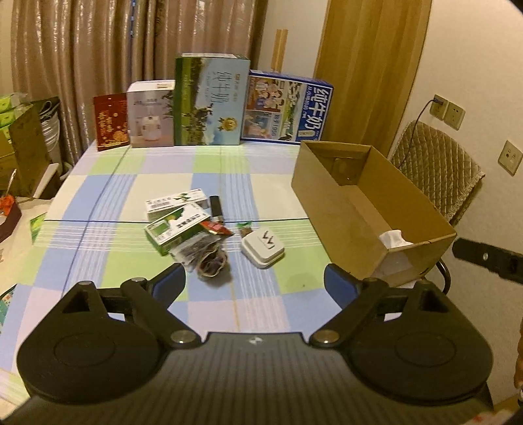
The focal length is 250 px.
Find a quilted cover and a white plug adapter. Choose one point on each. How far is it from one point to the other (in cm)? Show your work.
Quilted cover: pixel (435, 170), depth ≈ 74.3 cm
White plug adapter: pixel (263, 247), depth ≈ 40.9 cm
Gap in the image plane ≈ 70.4 cm
Depth gap = 74.3 - 40.9 = 33.4 cm
Distance = √(gap in the image plane² + depth gap²) = √(70.4² + 33.4²) = 77.9 cm
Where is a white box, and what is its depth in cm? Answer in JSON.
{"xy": [150, 114], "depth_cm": 61.0}
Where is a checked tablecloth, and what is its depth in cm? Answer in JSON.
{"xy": [108, 202], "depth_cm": 47.5}
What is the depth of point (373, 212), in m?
0.57
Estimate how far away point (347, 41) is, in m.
0.68
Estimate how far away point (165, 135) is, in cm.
66.3
